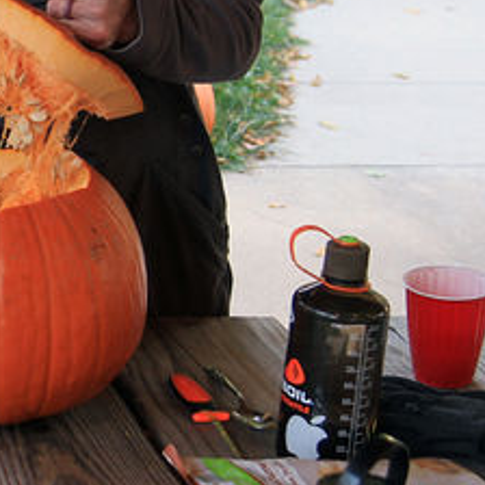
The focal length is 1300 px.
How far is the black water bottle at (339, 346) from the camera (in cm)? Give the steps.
Endpoints: (350, 236), (322, 458)
True size ~ 23.9 cm
Apparent size = sqrt((350 - 322)**2 + (458 - 236)**2) = 224 px
Distance = focal length * true size / apparent size = 1300 * 23.9 / 224 = 138.7 cm
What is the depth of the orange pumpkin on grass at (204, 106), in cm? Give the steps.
Endpoints: (195, 84), (210, 135)
True size ~ 19.4 cm
Apparent size = sqrt((210 - 195)**2 + (135 - 84)**2) = 53 px
Distance = focal length * true size / apparent size = 1300 * 19.4 / 53 = 475.8 cm
